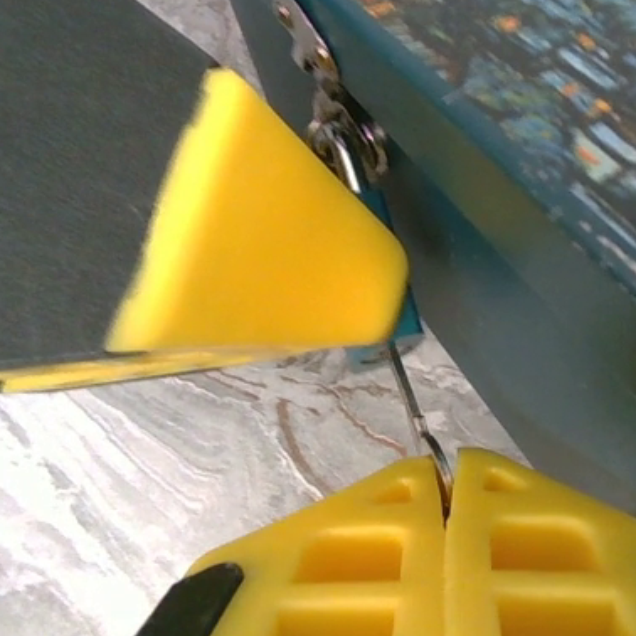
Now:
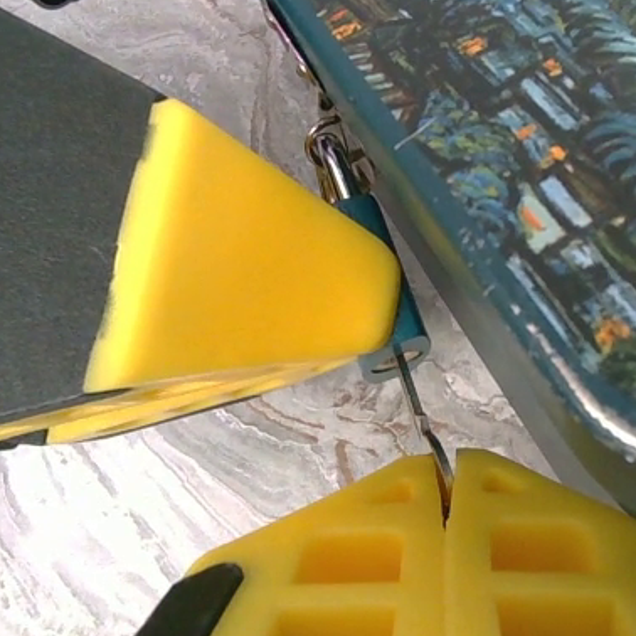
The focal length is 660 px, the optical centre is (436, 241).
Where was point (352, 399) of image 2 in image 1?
[296, 361]
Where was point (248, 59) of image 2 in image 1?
[205, 30]
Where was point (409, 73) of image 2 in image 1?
[448, 43]
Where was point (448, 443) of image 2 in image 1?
[390, 406]
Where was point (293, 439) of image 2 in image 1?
[232, 397]
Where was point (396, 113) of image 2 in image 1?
[440, 73]
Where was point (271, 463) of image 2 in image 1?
[207, 418]
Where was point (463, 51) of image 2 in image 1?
[498, 26]
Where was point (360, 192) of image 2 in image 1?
moved
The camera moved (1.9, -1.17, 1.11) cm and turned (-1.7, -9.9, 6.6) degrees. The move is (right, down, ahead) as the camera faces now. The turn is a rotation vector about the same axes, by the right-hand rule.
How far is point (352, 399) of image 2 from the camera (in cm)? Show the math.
In image 1: (296, 361)
Lens distortion: small
Corrected for the turn = (296, 361) rotated by (1.7, 9.9, -6.6) degrees = (425, 347)
Disparity in x = 425 - 352 = 73 px
Pixels from centre = 425 - 436 = -11 px
Depth = (focal length * move right - pixels from centre * move ahead) / disparity = (660 * 1.9 - (-11) * 1.11) / 73 = (1254 - (-12.21)) / 73 = 1266.21 / 73 = 17.3 cm
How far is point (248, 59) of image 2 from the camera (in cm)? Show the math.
In image 1: (205, 30)
Lens distortion: small
Corrected for the turn = (205, 30) rotated by (1.7, 9.9, -6.6) degrees = (303, 39)
Disparity in x = 303 - 248 = 55 px
Pixels from centre = 303 - 436 = -133 px
Depth = (focal length * move right - pixels from centre * move ahead) / disparity = (660 * 1.9 - (-133) * 1.11) / 55 = (1254 - (-147.63)) / 55 = 1401.63 / 55 = 25.5 cm
